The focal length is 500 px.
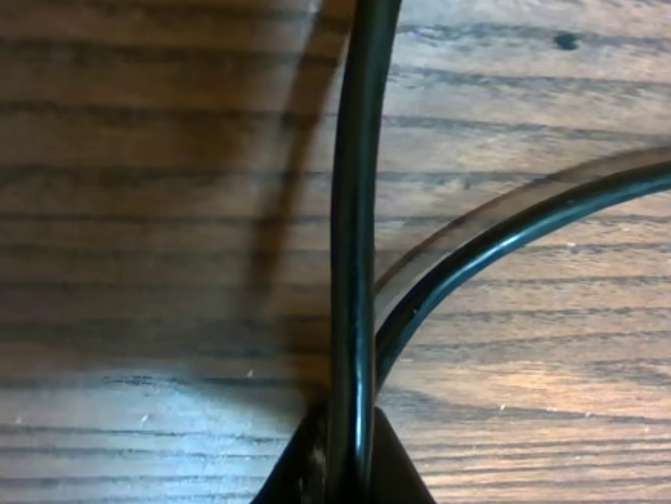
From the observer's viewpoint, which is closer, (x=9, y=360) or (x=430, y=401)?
(x=9, y=360)

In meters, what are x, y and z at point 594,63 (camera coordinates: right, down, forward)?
(0.039, -0.028, 0.073)

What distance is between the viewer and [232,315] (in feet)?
0.27

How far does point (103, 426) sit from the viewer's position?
86 mm

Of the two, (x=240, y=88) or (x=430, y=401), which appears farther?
(x=430, y=401)

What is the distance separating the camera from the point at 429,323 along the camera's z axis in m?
0.09

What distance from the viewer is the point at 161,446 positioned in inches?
3.57

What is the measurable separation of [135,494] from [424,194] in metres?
0.08

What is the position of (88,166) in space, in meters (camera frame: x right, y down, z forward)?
(-0.032, -0.011, 0.066)

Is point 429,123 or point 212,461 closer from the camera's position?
point 429,123

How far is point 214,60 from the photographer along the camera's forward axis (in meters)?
0.06

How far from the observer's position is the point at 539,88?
74 millimetres

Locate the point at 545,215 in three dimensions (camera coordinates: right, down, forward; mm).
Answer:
(35, -6, 83)

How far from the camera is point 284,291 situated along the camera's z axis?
0.08 metres

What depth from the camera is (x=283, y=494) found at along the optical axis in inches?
2.40

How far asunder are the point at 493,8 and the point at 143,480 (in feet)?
0.32

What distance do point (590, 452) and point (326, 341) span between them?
8.0 cm

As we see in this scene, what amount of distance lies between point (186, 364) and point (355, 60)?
0.06 m

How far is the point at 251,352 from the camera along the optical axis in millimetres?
85

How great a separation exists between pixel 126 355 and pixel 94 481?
0.097 ft

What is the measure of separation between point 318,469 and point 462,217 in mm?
44
